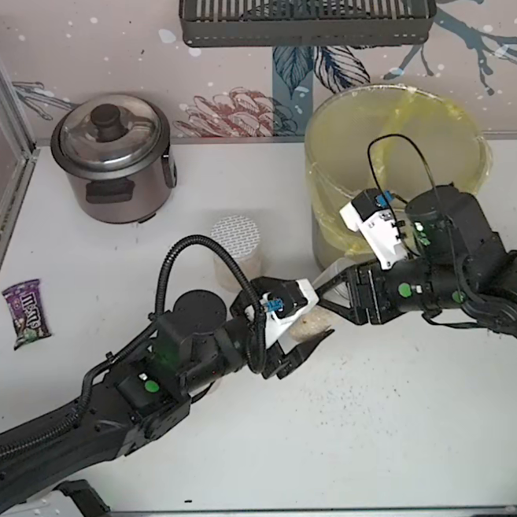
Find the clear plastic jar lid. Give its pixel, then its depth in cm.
(455, 381), 89.9 cm
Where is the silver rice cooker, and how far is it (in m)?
(113, 149), 0.982 m
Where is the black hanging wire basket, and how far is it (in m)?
(223, 5), 0.956 m
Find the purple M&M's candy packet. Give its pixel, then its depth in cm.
(24, 300), 97.7 cm
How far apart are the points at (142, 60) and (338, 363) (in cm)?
68.5
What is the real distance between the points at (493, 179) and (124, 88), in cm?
74.8
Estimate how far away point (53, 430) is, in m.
0.52
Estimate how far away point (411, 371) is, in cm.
91.2
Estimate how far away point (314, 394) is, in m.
0.89
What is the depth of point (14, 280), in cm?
103.2
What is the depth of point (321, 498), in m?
0.80
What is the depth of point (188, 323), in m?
0.59
